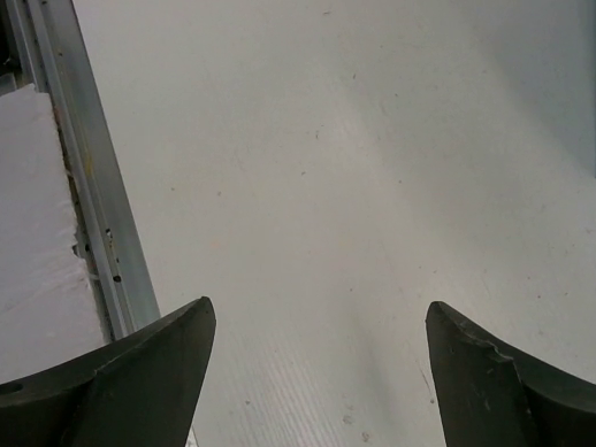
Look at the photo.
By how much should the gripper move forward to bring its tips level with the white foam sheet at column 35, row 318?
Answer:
3.6 in.
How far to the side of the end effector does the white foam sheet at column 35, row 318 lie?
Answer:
Left 8.6 in.
